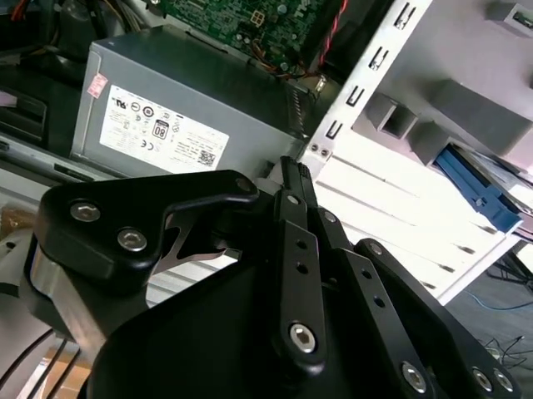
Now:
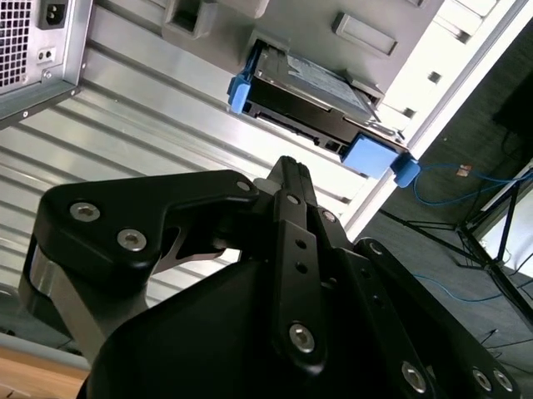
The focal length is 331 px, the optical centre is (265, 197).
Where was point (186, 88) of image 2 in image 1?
[359, 165]
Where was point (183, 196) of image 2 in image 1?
on the gripper
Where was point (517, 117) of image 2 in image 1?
out of view
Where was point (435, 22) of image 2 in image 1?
out of view
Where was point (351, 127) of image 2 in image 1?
out of view
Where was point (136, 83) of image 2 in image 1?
hidden
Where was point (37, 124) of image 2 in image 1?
hidden
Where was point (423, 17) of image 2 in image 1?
out of view
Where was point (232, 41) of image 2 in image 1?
[411, 133]
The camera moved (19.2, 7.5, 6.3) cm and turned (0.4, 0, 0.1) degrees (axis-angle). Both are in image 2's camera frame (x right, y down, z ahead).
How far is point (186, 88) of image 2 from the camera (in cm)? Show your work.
Match in image 1: (359, 165)
Lens distortion: small
Corrected for the turn = (359, 165) rotated by (-0.4, 0, -0.1) degrees = (359, 167)
Disparity in x = 359 - 186 = 173 px
Pixels from centre = 359 - 265 = 94 px
Depth = (focal length * move right - pixels from centre * move ahead) / disparity = (331 * 19.2 - 94 * 6.3) / 173 = (6355.2 - 592.2) / 173 = 5763 / 173 = 33.3 cm
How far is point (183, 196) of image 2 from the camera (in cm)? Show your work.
Match in image 1: it moves with the camera, so can't triangulate
Depth by eye ~ 9.4 cm
